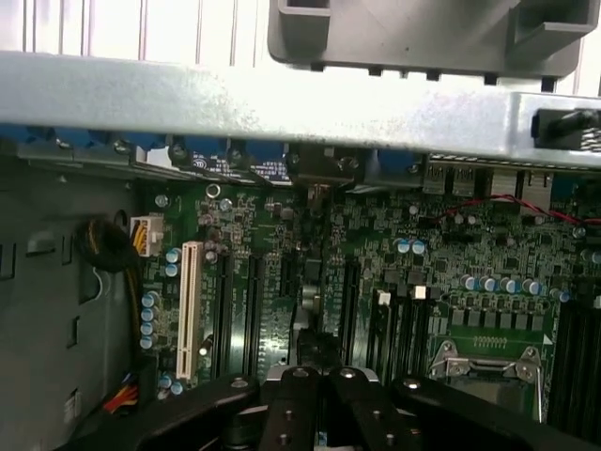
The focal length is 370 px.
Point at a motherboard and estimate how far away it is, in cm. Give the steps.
Pixel: (447, 287)
Opposite edges: (144, 285), (560, 310)
Size in pixels = √((560 − 144)² + (310 − 285)²) = 417 px
Actual size ≈ 27.4 cm
Depth = focal length × actual size ÷ size in pixels = 370 × 27.4 ÷ 417 = 24.3 cm
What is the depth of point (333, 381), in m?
0.106
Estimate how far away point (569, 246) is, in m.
0.238
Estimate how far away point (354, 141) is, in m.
0.087
